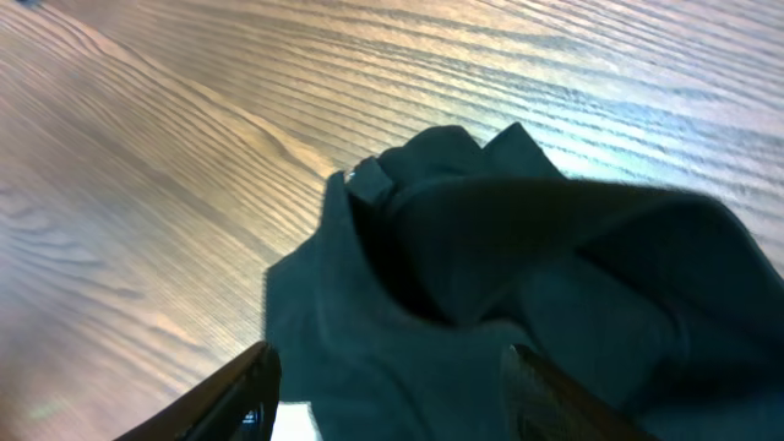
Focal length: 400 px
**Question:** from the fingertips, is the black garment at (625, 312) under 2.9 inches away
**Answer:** No.

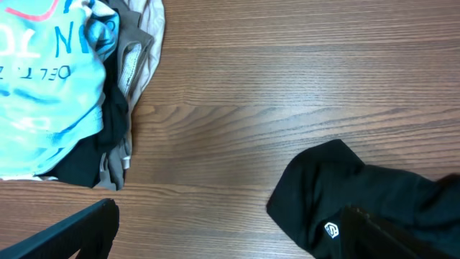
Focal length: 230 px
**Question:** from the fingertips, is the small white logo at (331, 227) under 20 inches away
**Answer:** Yes.

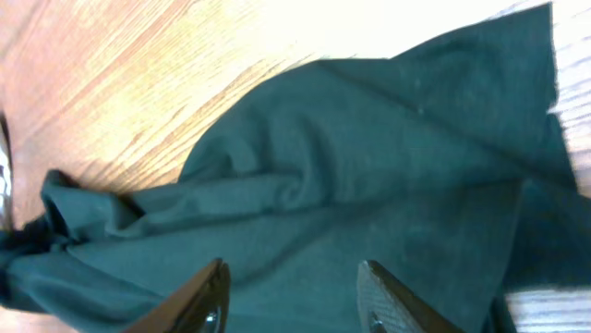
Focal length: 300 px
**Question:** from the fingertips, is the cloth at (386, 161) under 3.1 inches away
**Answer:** No.

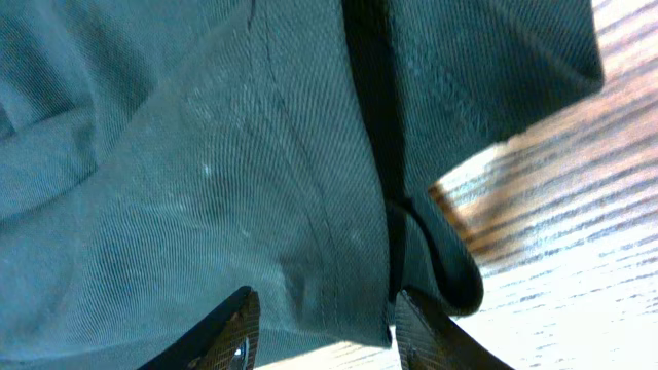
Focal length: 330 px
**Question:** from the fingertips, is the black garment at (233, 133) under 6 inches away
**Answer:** Yes.

